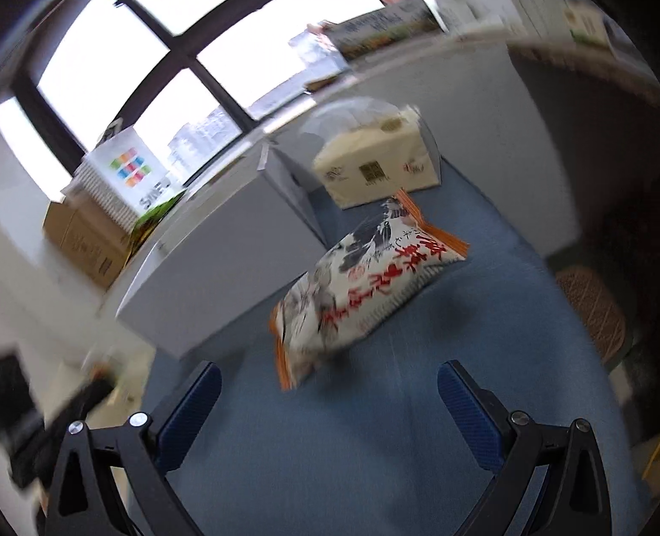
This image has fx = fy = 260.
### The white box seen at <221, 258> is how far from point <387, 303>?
17.6cm

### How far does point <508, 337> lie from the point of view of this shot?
13.2cm

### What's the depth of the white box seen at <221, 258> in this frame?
25.8cm

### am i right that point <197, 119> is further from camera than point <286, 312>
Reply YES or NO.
YES

